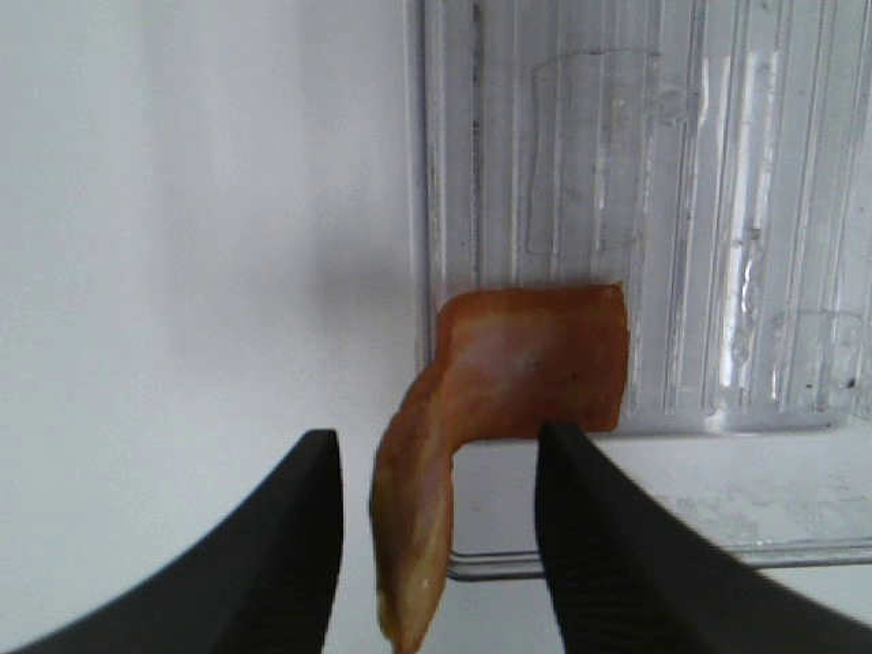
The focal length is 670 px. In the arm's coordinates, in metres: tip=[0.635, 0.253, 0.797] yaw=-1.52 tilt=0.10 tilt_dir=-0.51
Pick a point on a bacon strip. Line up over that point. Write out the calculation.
Bacon strip: pixel (504, 382)
Going straight down, the gripper lands at: (433, 473)
Error right in the picture ~ 0.025 m
Error up in the picture ~ -0.009 m (measured in the arm's xy plane; from this camera angle, the point appears above the landing spot)
Picture right, in the arm's axes = (cos(yaw), sin(yaw)) = (cos(-1.52), sin(-1.52)) = (0.051, -0.999)
Picture up, in the arm's axes = (-sin(yaw), cos(yaw)) = (0.999, 0.051)
Move = error right * picture right + error up * picture up = 0.025 * (0.051, -0.999) + (-0.009) * (0.999, 0.051) = (-0.008, -0.025) m
Target = tip + move = (0.635, 0.253) + (-0.008, -0.025) = (0.627, 0.228) m
Distance to move = sqrt((-0.008)**2 + (-0.025)**2) = 0.026 m
Lined up before the move (within 0.02 m)? 0.026 >= 0.02, so no
